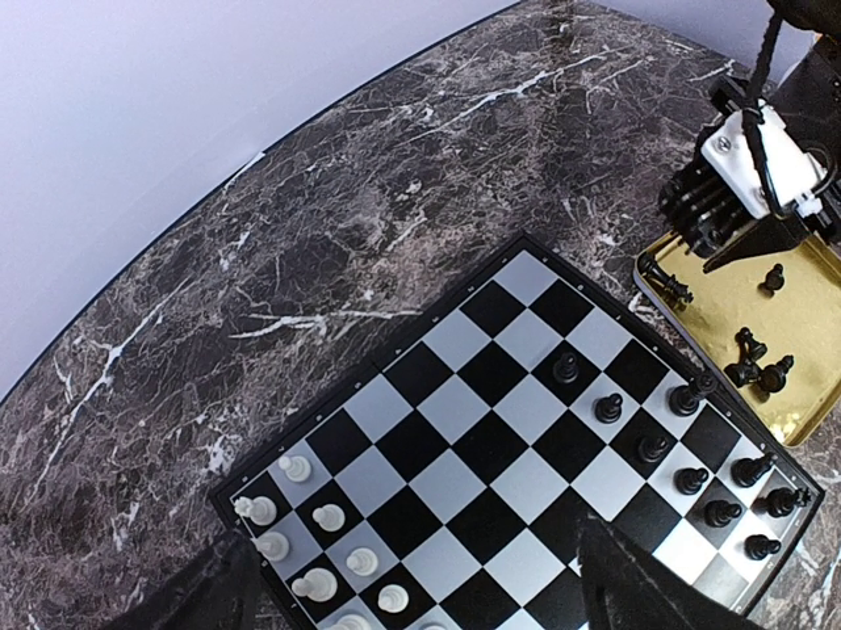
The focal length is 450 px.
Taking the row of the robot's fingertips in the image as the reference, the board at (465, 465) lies above it.
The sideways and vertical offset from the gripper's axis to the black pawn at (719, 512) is 0.169 m to the right and 0.090 m down.
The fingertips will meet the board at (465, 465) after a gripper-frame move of 0.028 m to the right, 0.087 m down and 0.125 m forward.
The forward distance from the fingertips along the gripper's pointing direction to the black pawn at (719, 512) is 0.070 m.
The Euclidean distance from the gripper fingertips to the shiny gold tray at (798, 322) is 0.328 m.
